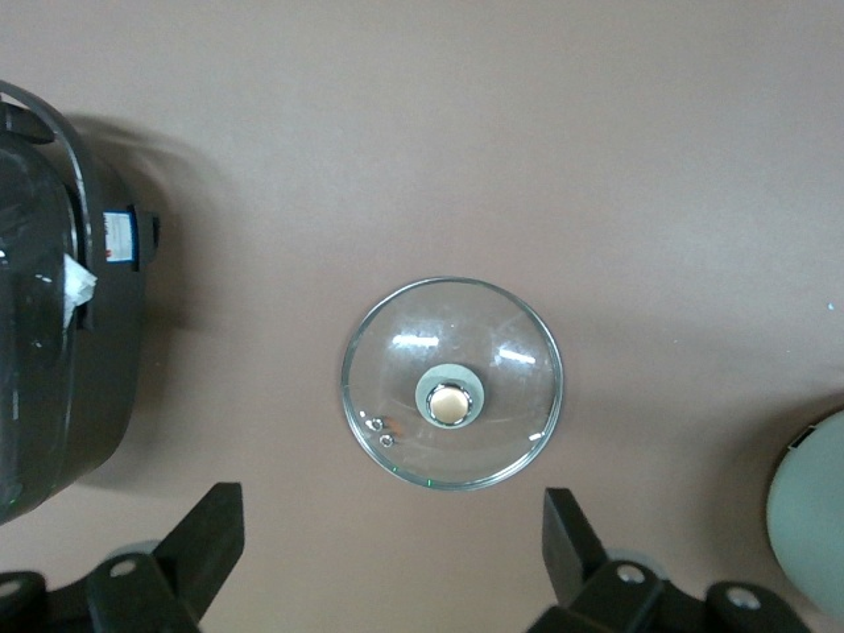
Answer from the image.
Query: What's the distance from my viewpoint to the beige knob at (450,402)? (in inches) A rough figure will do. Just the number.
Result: 20
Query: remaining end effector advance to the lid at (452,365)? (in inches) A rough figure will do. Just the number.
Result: 15
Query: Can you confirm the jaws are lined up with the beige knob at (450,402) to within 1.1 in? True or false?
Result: false
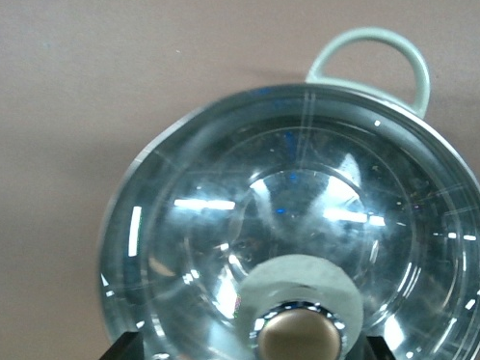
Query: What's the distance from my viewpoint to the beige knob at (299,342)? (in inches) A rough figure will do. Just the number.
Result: 6
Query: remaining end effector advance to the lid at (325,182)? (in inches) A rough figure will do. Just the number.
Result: 6
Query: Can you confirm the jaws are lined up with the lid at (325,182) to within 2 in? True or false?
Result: false
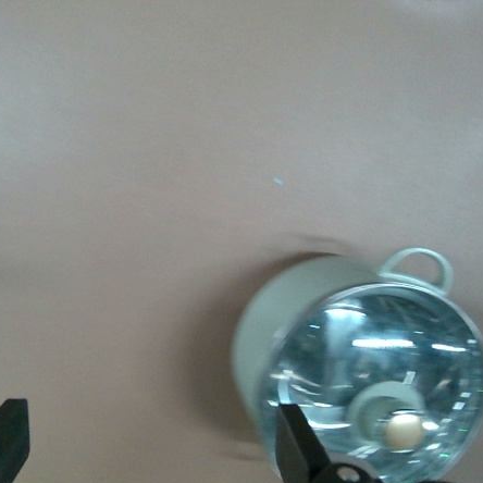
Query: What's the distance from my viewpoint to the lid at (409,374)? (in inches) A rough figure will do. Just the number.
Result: 17
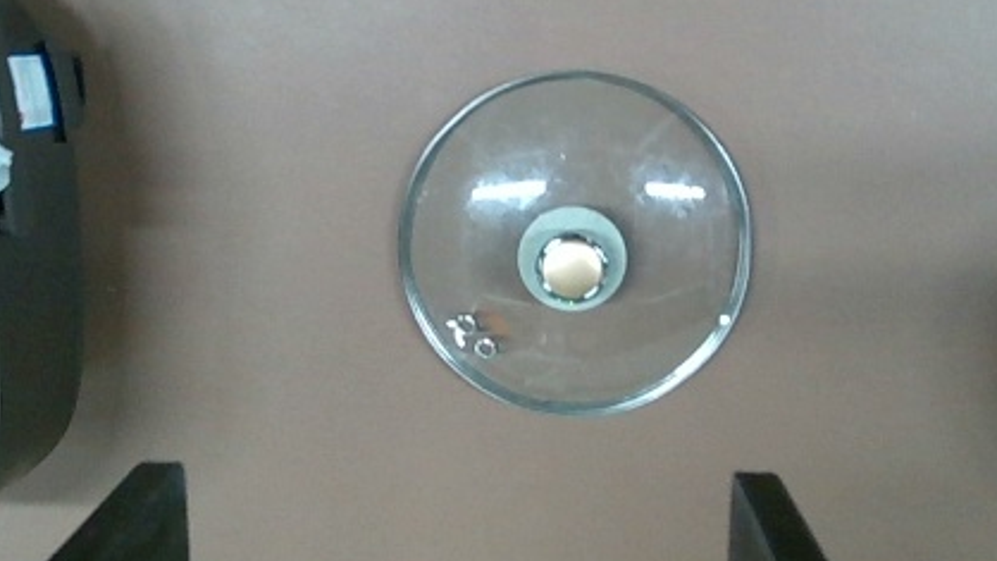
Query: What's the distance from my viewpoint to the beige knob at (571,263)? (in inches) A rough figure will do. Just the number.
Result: 23
